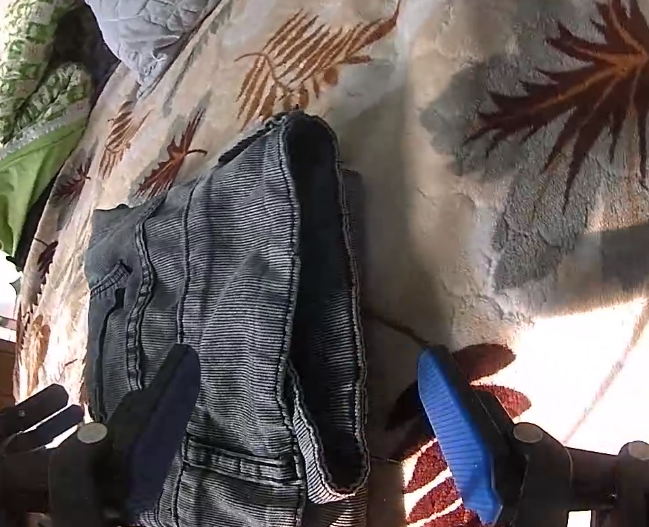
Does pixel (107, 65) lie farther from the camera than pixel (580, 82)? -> Yep
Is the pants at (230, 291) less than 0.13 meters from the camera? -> Nope
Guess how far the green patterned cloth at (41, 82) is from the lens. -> 0.589 meters
